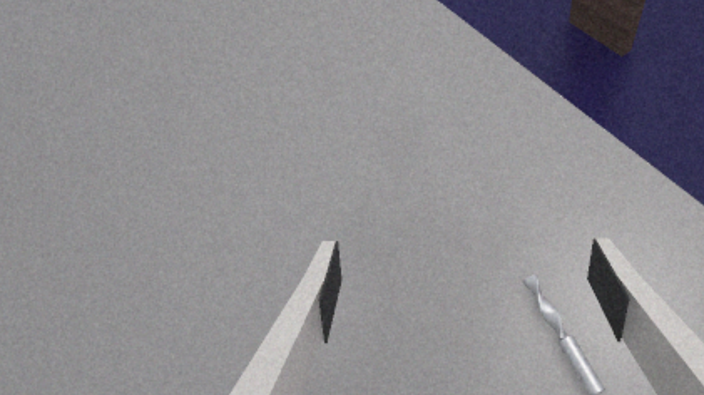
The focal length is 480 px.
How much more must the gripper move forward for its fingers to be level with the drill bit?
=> 10.8 cm.
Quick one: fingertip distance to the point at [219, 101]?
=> 40.4 cm.
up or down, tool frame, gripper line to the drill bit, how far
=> 14.1 cm down.
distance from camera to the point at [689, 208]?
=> 34.7 cm.
